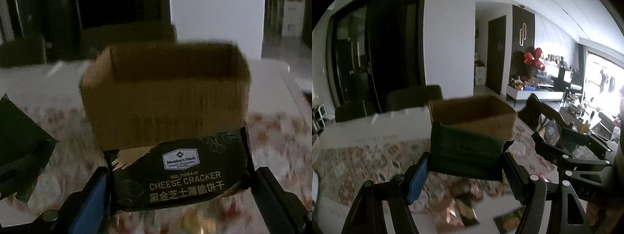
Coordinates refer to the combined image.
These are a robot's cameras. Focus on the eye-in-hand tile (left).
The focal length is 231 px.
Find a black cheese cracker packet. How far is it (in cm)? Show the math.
Position in the image: (179, 172)
Endpoints: (173, 141), (184, 205)
Span in the image = sqrt((184 - 173)^2 + (205 - 141)^2) = 65 px
Real span: about 3.3 cm
Distance from the camera = focal length * real span / span in the image = 231 * 3.3 / 65 = 11.7 cm
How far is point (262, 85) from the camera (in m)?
0.563
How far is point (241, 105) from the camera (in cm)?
29.1
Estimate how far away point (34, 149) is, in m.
0.121
